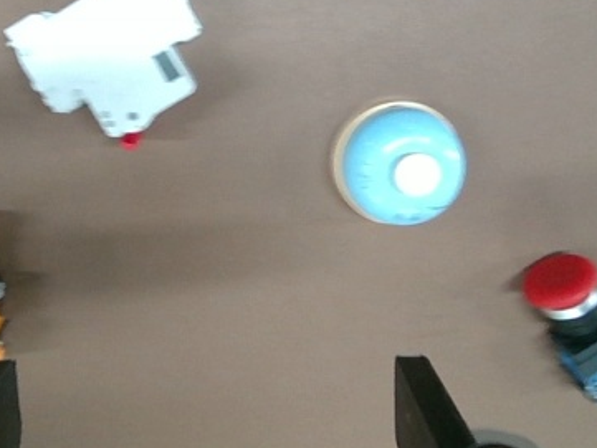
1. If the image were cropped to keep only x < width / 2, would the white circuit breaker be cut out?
no
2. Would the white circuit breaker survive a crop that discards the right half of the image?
yes
